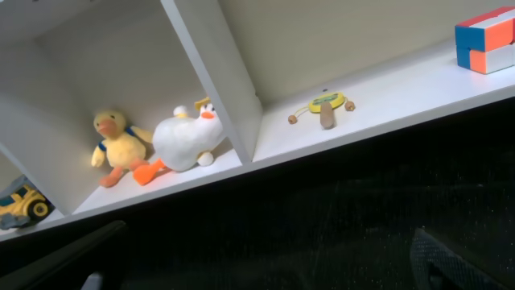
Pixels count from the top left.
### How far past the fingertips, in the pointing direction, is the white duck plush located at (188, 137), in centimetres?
23.9 centimetres from the fingertips.

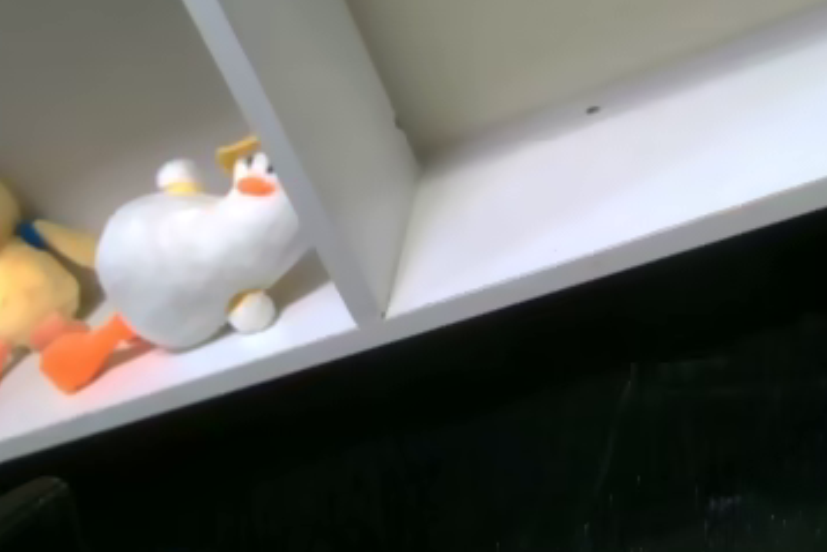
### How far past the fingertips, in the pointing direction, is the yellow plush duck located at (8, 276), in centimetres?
31.2 centimetres from the fingertips.

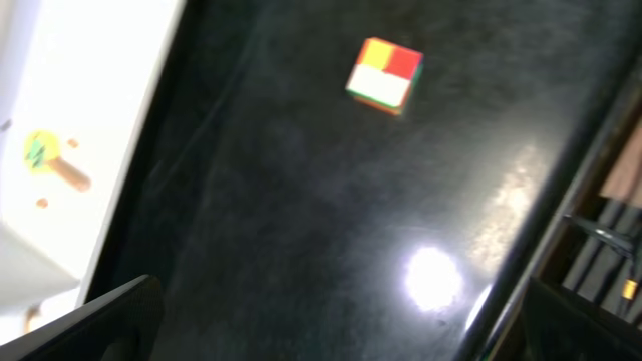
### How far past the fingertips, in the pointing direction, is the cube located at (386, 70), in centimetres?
23.3 centimetres from the fingertips.

